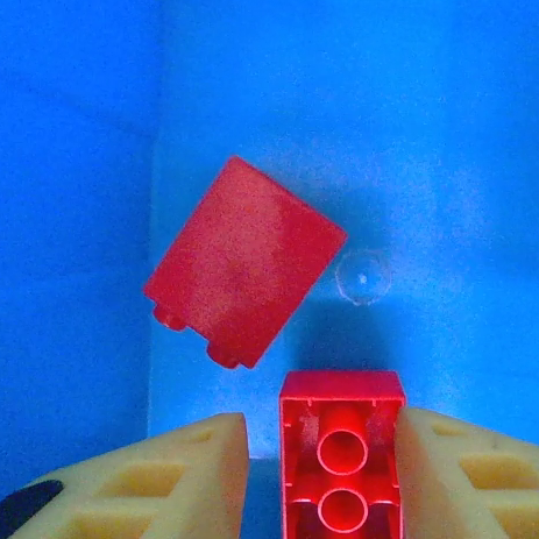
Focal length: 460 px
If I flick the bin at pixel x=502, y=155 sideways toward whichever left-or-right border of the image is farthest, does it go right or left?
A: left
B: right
A
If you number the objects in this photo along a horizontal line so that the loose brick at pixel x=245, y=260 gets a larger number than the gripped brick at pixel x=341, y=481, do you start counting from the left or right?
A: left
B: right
B
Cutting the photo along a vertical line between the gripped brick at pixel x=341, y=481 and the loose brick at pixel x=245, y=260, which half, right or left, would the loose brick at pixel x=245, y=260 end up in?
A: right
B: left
B
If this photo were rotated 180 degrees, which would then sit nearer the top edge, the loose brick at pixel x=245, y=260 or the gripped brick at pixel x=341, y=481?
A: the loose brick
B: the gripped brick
B
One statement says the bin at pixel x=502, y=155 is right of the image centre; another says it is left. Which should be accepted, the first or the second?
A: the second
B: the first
B
